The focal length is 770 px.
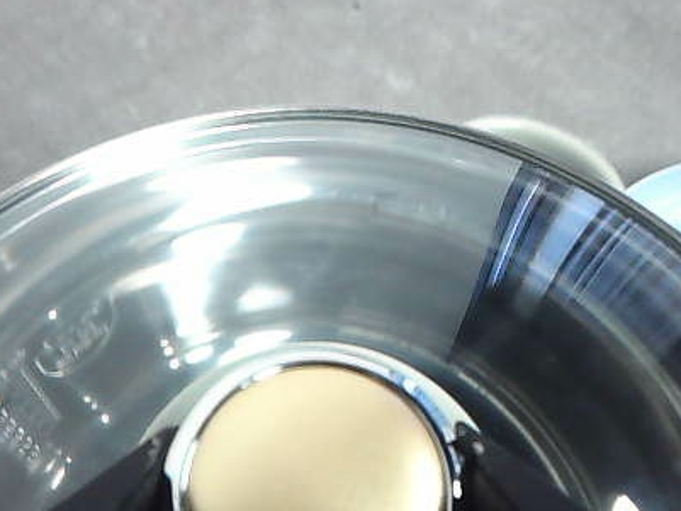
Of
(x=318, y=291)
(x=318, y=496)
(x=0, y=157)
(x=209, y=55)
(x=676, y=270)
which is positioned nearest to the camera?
(x=318, y=496)

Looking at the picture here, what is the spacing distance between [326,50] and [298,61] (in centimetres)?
1.9

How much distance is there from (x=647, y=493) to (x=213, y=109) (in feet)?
0.987

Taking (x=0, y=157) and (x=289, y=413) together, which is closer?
(x=289, y=413)

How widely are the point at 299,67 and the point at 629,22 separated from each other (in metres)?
0.195

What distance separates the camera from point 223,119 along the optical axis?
182 mm

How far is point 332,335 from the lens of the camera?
0.195m

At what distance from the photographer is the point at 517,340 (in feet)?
0.607

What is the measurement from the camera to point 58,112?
0.397m

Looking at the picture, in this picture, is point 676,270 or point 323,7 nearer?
point 676,270

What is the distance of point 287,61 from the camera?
427 mm

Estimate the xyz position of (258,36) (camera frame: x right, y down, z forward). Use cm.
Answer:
(-4.5, -12.1, 43.4)

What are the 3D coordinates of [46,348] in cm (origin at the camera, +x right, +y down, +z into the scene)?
(-6.7, 2.1, 17.3)

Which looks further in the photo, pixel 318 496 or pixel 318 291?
pixel 318 291

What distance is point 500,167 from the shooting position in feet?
0.599

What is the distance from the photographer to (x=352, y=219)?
189mm

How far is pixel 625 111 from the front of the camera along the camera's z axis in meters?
0.430

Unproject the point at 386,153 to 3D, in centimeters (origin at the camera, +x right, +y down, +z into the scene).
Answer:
(1.1, -2.4, 18.6)

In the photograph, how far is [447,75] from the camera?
1.416 ft

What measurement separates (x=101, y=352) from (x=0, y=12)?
32.0 cm

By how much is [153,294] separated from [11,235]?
3.4 cm

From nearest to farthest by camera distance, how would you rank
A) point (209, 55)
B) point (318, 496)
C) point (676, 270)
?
point (318, 496)
point (676, 270)
point (209, 55)

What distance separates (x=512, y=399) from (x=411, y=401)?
8.4 cm
